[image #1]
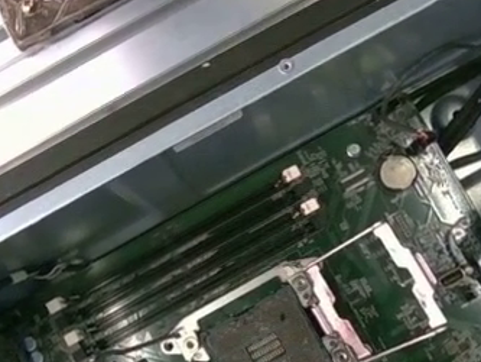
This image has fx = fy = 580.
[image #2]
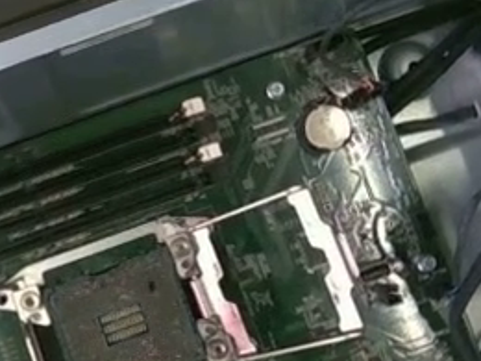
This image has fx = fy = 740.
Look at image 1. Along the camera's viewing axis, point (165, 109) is 18 cm out.
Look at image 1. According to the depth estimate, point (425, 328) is 31 cm from the camera.
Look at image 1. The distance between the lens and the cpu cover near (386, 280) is 32 cm.
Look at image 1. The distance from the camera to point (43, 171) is 18 cm.
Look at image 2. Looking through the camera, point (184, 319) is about 32 cm away.
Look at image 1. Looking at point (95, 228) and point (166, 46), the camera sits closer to point (95, 228).
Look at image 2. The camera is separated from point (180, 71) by 31 cm.
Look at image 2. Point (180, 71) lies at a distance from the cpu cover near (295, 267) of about 10 cm.
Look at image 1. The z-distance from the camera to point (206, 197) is 33 cm.
